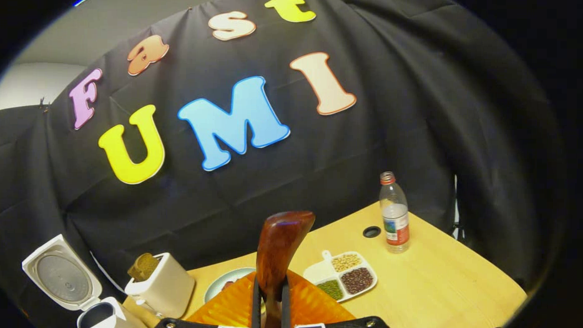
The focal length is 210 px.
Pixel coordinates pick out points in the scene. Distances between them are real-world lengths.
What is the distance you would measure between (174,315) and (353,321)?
0.601 meters

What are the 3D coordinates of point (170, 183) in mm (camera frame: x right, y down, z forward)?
(-474, 79, 682)

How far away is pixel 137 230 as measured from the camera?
26.01 inches

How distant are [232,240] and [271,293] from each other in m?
0.724

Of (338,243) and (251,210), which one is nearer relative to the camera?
(338,243)

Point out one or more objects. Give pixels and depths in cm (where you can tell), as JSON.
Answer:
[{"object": "divided dish", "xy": [343, 276], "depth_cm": 38.4}, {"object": "spoon", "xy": [276, 252], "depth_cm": 9.4}, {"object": "chopstick holder", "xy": [161, 287], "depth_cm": 36.1}, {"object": "table", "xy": [448, 296]}, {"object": "clear bottle", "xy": [394, 213]}]

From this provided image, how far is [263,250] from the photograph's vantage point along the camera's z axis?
0.313ft

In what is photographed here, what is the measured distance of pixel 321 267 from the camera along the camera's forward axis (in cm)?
44.6

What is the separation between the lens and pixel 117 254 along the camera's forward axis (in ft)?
2.081

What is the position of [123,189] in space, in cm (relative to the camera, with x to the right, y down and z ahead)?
(-72.1, 10.2, 63.6)

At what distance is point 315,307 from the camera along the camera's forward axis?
78 millimetres

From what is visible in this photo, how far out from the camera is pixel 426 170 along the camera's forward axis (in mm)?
668

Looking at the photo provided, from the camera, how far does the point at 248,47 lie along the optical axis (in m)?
0.684

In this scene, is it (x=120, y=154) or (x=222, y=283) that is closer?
(x=222, y=283)

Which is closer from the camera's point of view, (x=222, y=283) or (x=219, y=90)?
(x=222, y=283)

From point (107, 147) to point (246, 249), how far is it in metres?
0.813

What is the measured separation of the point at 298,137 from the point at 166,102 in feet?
1.815

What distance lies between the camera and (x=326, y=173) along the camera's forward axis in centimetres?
75.3
